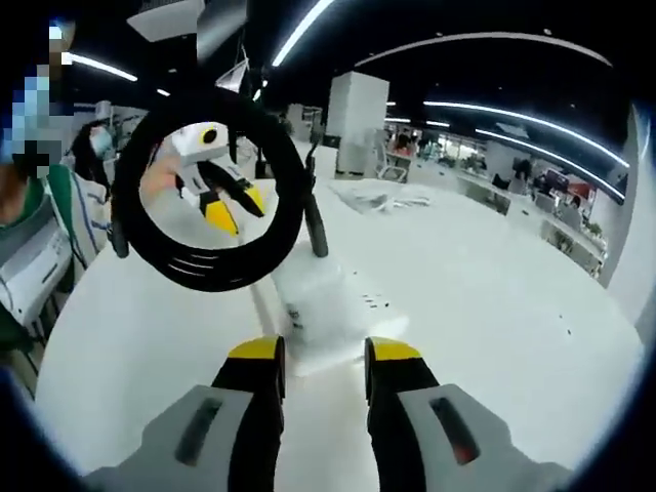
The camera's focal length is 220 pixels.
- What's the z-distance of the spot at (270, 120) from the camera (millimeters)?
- Its depth is about 67 mm.
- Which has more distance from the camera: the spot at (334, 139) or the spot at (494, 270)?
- That's the spot at (334, 139).
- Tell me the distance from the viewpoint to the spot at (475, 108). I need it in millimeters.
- Somewhere near 3195 mm.
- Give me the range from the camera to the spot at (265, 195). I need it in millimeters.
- Its depth is about 472 mm.
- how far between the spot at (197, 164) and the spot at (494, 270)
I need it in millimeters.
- About 485 mm apart.
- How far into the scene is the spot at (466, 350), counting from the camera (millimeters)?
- 150 mm or so.
